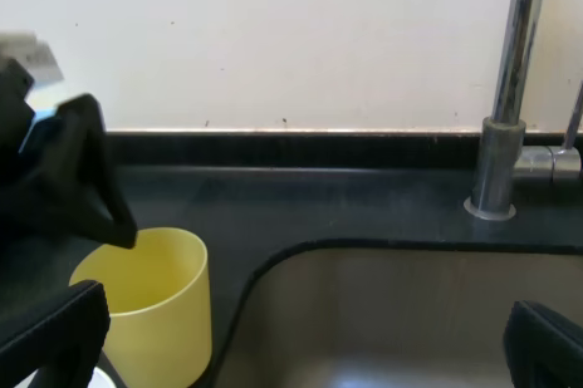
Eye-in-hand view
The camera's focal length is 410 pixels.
Which of the faucet at <510, 162> or the yellow cup at <152, 275> has the larger y coordinate if y increases downward in the image?
the yellow cup
With a dark bar growing down from the image's top, would the yellow cup at <152, 275> stay uncovered longer than the faucet at <510, 162>?
yes
An arrow in the image starts at the faucet at <510, 162> and ends at the yellow cup at <152, 275>. Ignoring vertical movement, which way does it point, left or right?
left
With pixel columns counted from the left edge, is the centre column minus the faucet at <510, 162>'s column positive or negative?
negative
Which direction, left or right, do you sweep the yellow cup at <152, 275> to get it farther from the gripper, as the camera sees it?
left
